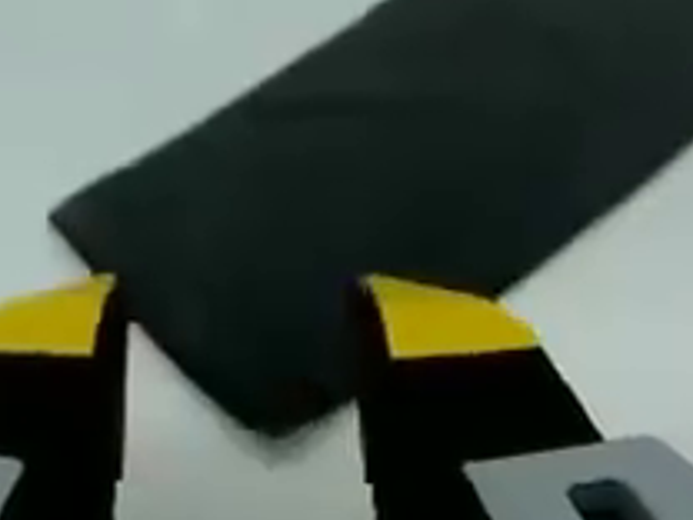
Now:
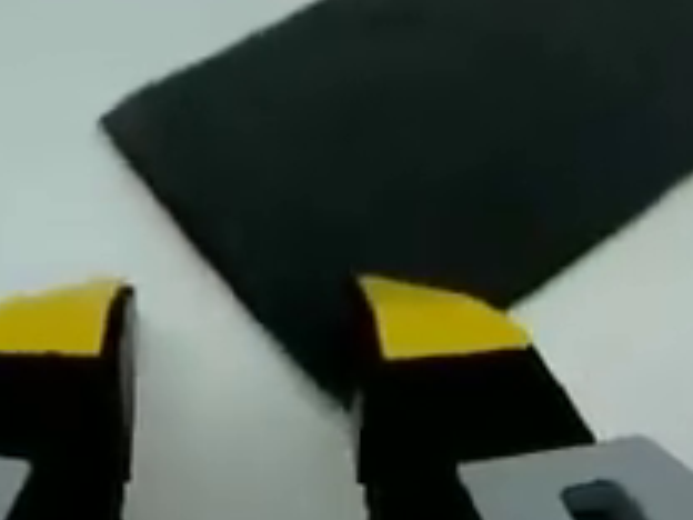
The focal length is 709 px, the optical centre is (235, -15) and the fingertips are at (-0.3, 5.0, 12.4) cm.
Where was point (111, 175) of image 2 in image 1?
[64, 262]
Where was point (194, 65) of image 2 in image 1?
[141, 158]
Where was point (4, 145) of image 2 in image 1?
out of view
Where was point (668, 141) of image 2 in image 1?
[585, 186]
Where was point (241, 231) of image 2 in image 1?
[197, 300]
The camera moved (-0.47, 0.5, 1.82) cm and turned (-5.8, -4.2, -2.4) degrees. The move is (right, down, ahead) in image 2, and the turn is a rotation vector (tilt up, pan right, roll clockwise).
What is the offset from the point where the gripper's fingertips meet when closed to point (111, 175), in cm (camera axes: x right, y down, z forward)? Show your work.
In image 1: (64, 262)
Lens distortion: too large to triangulate
Depth by eye ~ 15.3 cm
Right of the camera ~ -2.8 cm
Down from the camera ~ 4.2 cm
Offset = (right, down, depth) - fingertips = (-2.8, 4.2, 15.3) - (-0.3, 5.0, 12.4) = (-2.5, -0.8, 2.9) cm
Is that point where the fingertips would close? no
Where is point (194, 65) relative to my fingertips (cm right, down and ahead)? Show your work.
In image 1: (141, 158)
Lens distortion: too large to triangulate
Depth by eye ~ 17.4 cm
Right of the camera = (x - centre x) * depth / focal length = (194 - 235) * 17.4 / 709 = -1.0 cm
Down from the camera = (y - centre y) * depth / focal length = (65 - (-15)) * 17.4 / 709 = 2.0 cm
Offset = (right, down, depth) - fingertips = (-1.0, 2.0, 17.4) - (-0.3, 5.0, 12.4) = (-0.7, -3.0, 5.0) cm
Is that point where the fingertips would close? no
